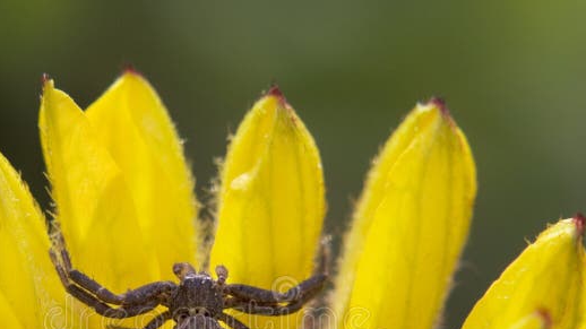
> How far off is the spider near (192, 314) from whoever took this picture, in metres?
The camera is 0.097 metres from the spider near (192, 314).
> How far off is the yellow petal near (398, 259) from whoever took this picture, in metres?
The camera is 0.090 metres from the yellow petal near (398, 259).
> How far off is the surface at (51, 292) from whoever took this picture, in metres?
The camera is 0.091 metres from the surface at (51, 292).
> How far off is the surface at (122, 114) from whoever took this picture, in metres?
The camera is 0.094 metres from the surface at (122, 114).
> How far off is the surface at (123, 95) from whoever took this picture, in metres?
The camera is 0.094 metres from the surface at (123, 95).
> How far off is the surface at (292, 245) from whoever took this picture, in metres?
The camera is 0.095 metres from the surface at (292, 245).
